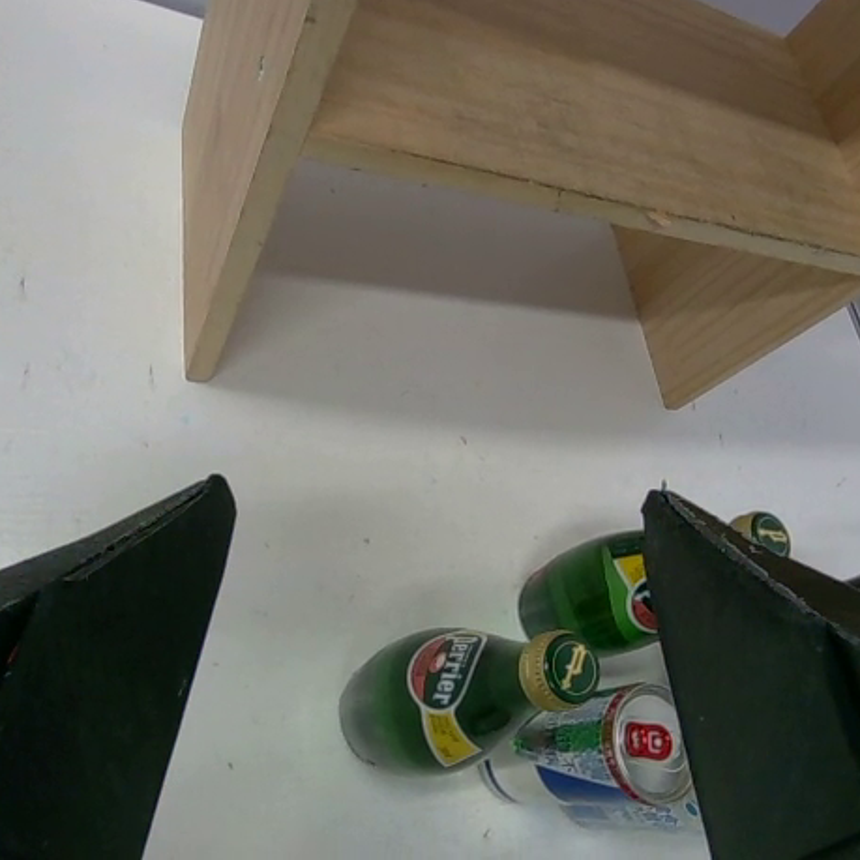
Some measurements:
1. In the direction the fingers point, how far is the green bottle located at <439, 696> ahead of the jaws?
around 0.025 m
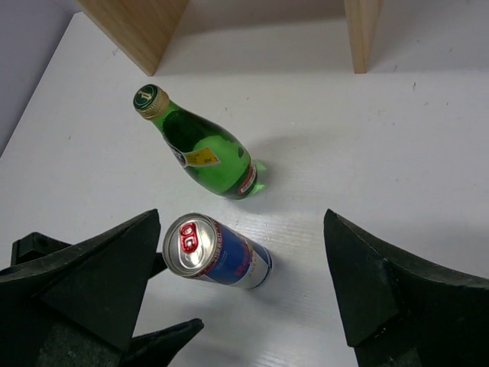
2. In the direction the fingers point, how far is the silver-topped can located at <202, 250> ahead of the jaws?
around 0.026 m
